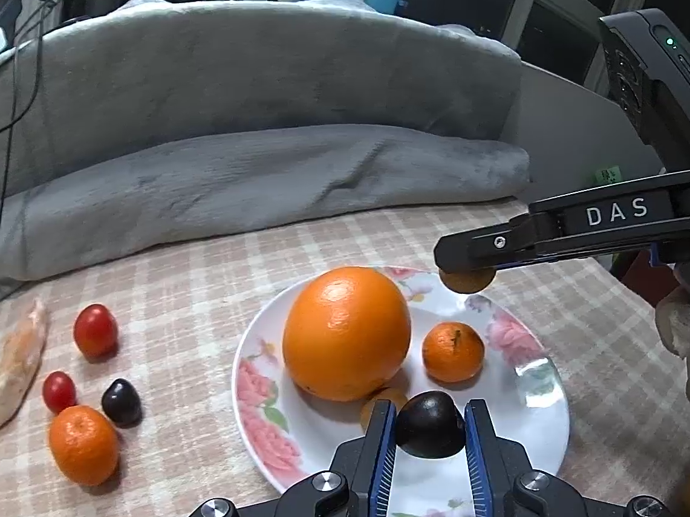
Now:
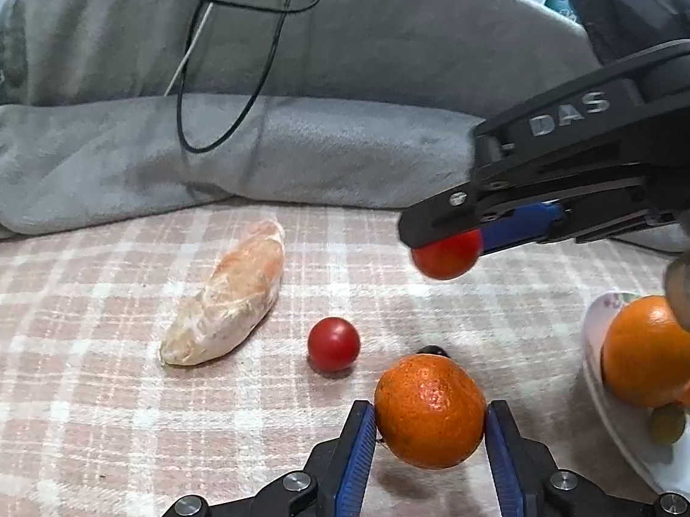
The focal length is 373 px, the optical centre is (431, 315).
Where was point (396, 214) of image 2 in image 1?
[142, 256]
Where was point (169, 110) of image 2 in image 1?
out of view
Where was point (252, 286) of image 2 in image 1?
[11, 361]
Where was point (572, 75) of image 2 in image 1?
[296, 57]
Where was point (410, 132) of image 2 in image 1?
[132, 179]
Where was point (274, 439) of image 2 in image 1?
[35, 473]
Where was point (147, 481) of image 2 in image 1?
out of view
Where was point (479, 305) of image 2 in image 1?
[190, 325]
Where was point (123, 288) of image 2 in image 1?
out of view
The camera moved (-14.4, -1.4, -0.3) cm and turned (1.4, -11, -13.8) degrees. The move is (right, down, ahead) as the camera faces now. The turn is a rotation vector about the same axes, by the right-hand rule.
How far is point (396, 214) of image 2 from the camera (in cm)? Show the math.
Match in image 1: (142, 256)
Lens distortion: too large to triangulate
Estimated depth ~ 27.8 cm
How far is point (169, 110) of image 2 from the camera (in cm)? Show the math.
Match in image 1: out of view, so can't triangulate
Estimated depth ~ 18.3 cm
